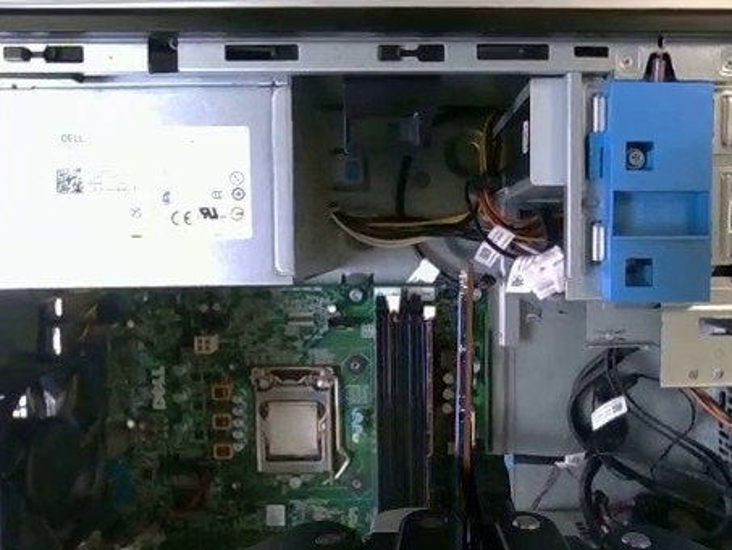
Which sits closer to the camera, the spot at (x=173, y=258) or the motherboard near (x=141, y=358), in this frame?
the spot at (x=173, y=258)
Now find how far the spot at (x=438, y=489) is from the motherboard near (x=141, y=358). No need to be exact. Don't use digits.
thirty-one centimetres
So how far is the spot at (x=173, y=258) from the spot at (x=438, y=159)? No need to be exact. Don't use digits.
twenty centimetres
If I'm looking through this camera, how far away is the spot at (x=438, y=159)? No need to be exact. Don't use digits.
forty centimetres
From the camera's point of view, is the spot at (x=173, y=67) more than 10 centimetres away? (Y/N)
Y
Which one is farther, camera-wise: the spot at (x=488, y=136) or the spot at (x=438, y=489)?
the spot at (x=488, y=136)
What distance is the spot at (x=592, y=406) from the camera at? No need to be exact. Don't use digits.
thirty-nine centimetres
